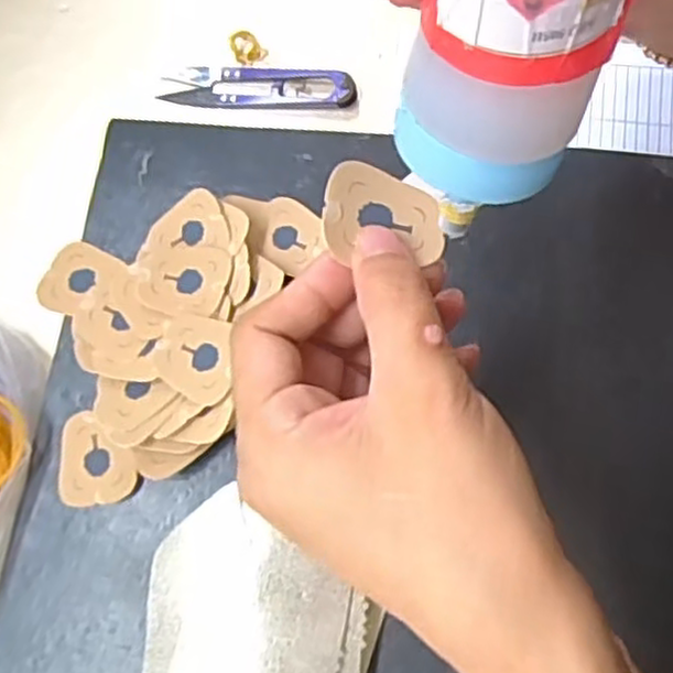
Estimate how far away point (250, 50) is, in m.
0.412
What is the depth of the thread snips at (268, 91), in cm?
40.8
